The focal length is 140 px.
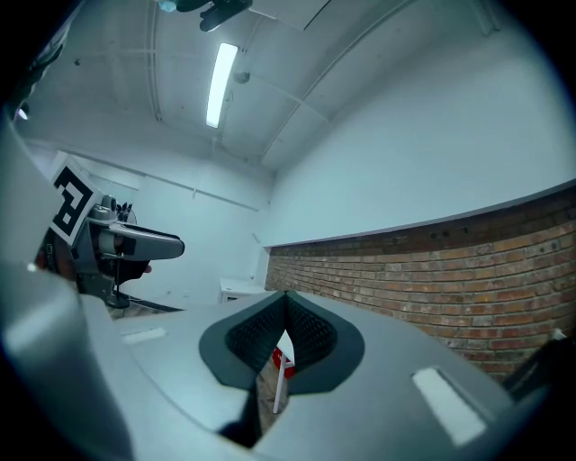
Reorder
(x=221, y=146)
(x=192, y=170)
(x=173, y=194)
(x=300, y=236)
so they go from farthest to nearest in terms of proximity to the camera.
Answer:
(x=221, y=146)
(x=192, y=170)
(x=173, y=194)
(x=300, y=236)

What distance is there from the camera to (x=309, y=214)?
4.804 ft

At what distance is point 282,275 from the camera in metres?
1.875

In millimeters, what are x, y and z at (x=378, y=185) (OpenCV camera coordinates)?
(620, -287, 825)

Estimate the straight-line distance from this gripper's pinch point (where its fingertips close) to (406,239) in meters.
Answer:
0.955

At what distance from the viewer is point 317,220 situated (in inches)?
52.03

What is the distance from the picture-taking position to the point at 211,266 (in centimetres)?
201.7

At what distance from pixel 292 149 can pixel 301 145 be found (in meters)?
0.205

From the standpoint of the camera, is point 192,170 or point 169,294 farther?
point 192,170

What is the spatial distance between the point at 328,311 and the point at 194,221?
2.519 meters

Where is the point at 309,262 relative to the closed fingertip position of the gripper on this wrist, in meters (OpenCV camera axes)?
(0.230, 0.346, 1.360)

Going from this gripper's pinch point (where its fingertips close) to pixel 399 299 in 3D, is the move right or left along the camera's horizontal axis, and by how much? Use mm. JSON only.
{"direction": "right", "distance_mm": 671}

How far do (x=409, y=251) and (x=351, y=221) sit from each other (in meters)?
0.442

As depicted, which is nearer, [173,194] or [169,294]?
[169,294]

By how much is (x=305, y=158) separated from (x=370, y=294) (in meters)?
1.869

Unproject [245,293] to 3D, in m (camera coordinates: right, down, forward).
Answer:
(-0.512, 0.782, 1.462)

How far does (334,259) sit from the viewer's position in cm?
117.8

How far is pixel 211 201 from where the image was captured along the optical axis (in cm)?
221.9

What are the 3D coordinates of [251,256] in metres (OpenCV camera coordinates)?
(-0.680, 0.542, 2.397)

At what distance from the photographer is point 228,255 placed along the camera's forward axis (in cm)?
219.5

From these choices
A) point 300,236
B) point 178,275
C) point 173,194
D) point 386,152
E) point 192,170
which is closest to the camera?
point 386,152

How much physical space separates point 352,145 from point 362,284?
1.222 metres

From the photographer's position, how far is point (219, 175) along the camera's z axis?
235.1 cm

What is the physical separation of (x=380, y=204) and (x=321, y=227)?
0.558 metres

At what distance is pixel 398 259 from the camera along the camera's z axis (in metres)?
0.714

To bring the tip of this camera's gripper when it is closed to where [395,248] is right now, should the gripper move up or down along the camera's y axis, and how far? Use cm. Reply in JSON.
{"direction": "down", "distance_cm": 8.8}
